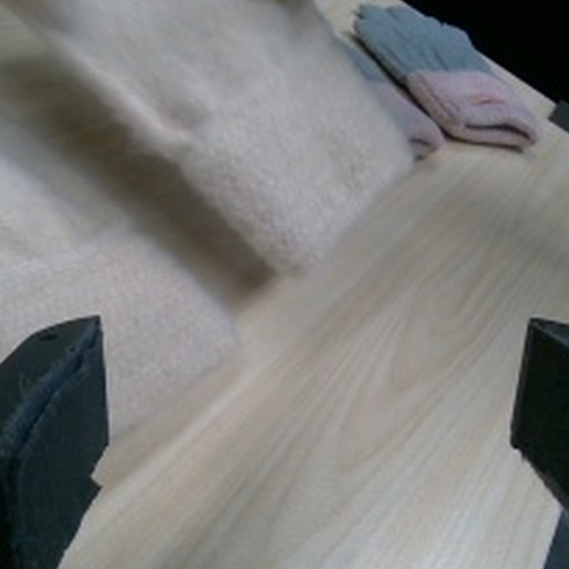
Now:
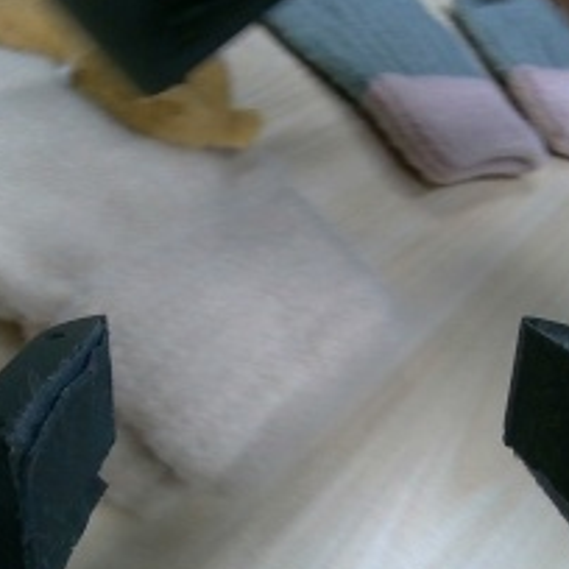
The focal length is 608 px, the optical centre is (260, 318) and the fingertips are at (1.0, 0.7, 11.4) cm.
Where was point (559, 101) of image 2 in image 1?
[450, 96]
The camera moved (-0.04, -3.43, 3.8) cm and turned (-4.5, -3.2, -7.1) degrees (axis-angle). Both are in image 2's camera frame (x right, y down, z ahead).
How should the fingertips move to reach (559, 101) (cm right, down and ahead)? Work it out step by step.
In image 1: (450, 96)
Lens distortion: small
Corrected for the turn = (450, 96) rotated by (4.5, 3.2, 7.1) degrees = (525, 64)
Parallax in y = 64 - 101 = -37 px
Pixels from centre = 64 - 318 = -254 px
Depth = (focal length * move down - pixels from centre * move ahead) / parallax = (608 * (-3.43) - (-254) * 3.8) / (-37) = (-2085.44 - (-965.2)) / (-37) = -1120.24 / (-37) = 30.3 cm
Right of the camera ≈ 15.1 cm
Down from the camera ≈ -10.9 cm
From the fingertips = (right, down, depth) - fingertips = (15.1, -10.9, 30.3) - (1.0, 0.7, 11.4) = (14.1, -11.6, 18.9) cm
Would closing now pinch that exact spot? no
